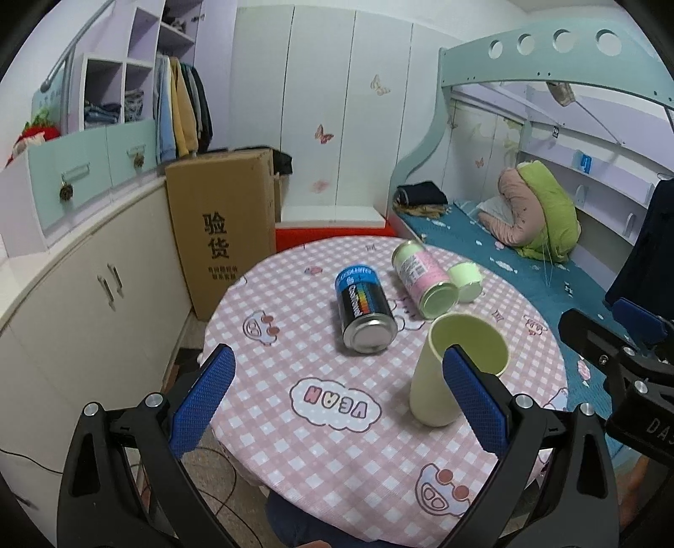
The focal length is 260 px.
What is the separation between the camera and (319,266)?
49.2cm

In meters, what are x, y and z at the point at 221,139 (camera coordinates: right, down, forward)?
(-0.735, -0.862, 1.382)

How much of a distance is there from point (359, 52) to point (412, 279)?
1.680m

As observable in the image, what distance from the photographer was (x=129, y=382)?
24.67 inches

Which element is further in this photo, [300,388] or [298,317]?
[298,317]

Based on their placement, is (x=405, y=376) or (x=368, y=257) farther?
(x=368, y=257)

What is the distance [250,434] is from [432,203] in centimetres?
168.0

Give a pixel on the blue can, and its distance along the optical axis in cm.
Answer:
(365, 314), 28.6 cm

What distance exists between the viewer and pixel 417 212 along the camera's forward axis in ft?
5.222

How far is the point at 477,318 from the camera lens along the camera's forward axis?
0.724 ft

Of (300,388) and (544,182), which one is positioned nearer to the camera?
(300,388)

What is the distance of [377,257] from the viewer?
533 mm

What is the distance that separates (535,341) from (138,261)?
1156mm

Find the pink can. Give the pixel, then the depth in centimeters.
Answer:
[423,278], 36.4 centimeters

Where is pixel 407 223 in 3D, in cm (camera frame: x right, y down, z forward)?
(43.6, -31.8, 155.2)

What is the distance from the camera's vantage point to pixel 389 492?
168mm

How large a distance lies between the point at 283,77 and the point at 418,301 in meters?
1.646

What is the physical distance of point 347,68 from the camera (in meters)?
1.291

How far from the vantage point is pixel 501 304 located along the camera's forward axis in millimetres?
411
